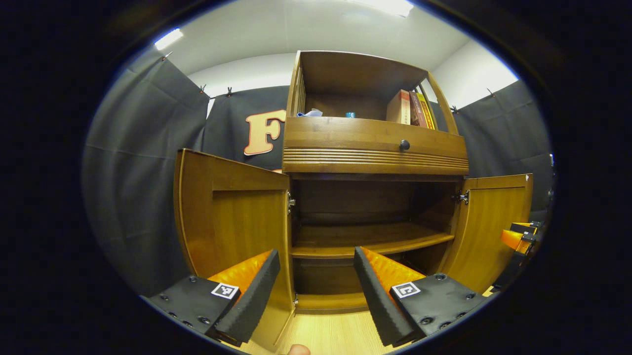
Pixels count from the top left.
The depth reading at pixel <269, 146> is 830 millimetres.
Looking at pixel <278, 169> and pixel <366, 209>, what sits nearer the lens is pixel <366, 209>.
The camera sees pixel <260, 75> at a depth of 1007 millimetres.
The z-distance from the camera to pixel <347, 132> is 338 millimetres.
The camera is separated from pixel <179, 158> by 78 millimetres.
